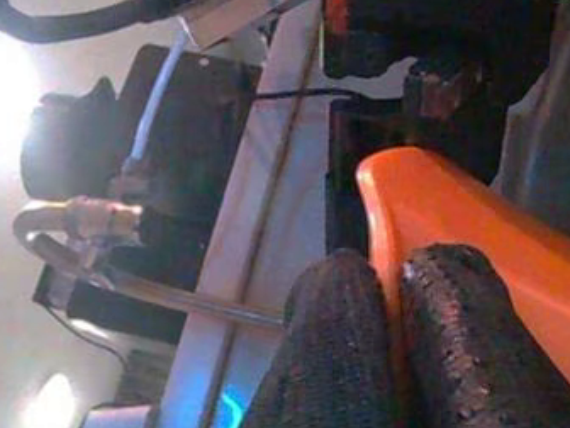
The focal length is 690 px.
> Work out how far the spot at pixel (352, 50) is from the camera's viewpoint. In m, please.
Depth: 0.176m.
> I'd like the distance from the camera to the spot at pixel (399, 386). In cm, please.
About 7.5cm from the camera.
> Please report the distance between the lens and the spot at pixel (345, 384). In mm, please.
The spot at pixel (345, 384) sits about 65mm away.
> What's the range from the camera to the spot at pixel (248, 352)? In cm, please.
Around 57.9cm.
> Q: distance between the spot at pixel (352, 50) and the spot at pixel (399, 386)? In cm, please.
Somewhere around 11.9cm.
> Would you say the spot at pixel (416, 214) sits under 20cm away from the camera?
Yes
